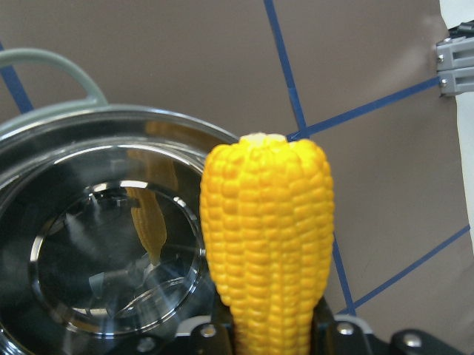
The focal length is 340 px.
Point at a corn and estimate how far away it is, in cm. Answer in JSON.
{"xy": [267, 196], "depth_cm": 11.0}
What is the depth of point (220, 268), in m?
0.126
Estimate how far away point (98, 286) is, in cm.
28.8
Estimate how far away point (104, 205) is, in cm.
27.8
